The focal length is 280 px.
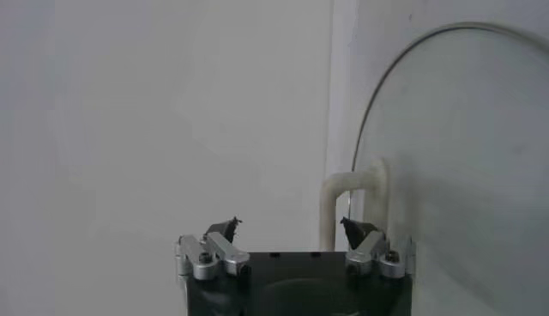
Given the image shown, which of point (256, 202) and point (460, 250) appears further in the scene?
point (256, 202)

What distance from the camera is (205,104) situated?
0.485 metres

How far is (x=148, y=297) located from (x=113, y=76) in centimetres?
37.8

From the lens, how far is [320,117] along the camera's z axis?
1.702 ft

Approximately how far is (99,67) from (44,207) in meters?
0.247

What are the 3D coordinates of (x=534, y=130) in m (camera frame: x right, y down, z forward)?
(0.120, -0.015, 0.130)

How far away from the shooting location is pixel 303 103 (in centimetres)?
50.8

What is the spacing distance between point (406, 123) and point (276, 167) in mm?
287

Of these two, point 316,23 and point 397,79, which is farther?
point 316,23

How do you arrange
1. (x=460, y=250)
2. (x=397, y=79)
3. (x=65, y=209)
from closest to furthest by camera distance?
(x=460, y=250) → (x=397, y=79) → (x=65, y=209)

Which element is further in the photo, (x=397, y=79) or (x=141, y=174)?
(x=141, y=174)

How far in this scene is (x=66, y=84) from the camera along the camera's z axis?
0.456 m

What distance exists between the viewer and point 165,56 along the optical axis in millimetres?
473

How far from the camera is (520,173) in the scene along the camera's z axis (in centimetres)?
13.6

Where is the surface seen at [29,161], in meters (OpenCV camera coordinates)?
(-0.397, -0.003, 0.453)

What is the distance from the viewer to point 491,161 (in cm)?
15.4

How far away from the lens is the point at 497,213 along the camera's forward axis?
0.149 m

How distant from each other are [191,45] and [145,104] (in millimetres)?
126

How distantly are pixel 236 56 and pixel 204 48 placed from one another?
55 mm

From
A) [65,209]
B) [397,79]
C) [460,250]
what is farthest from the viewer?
[65,209]

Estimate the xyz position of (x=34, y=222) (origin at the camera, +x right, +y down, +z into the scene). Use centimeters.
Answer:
(-39.3, 9.8, 45.9)

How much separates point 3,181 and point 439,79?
0.613 metres

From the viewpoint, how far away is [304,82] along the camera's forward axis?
0.505m
